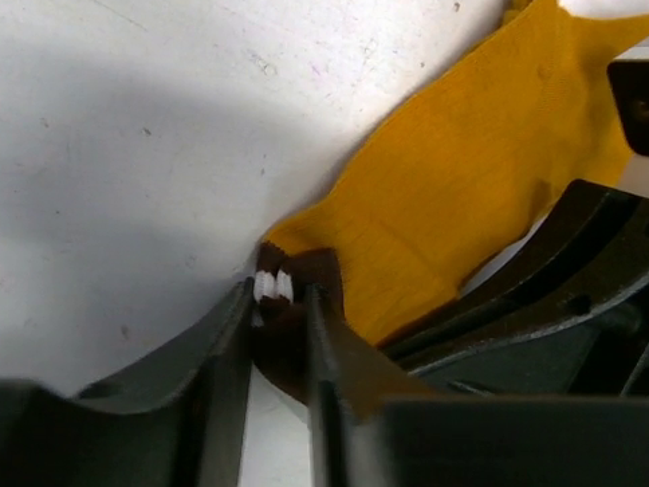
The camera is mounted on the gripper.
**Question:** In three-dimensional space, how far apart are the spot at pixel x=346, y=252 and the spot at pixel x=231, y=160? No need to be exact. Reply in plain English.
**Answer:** 5 centimetres

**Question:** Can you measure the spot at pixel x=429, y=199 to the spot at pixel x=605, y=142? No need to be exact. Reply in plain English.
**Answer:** 11 centimetres or so.

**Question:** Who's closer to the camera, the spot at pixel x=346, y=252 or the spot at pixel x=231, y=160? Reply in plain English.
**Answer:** The spot at pixel x=231, y=160 is closer to the camera.

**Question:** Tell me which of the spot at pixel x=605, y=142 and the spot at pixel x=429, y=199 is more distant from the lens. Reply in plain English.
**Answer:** The spot at pixel x=605, y=142.

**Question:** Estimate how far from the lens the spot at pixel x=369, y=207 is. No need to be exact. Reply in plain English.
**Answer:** Its depth is about 17 centimetres.

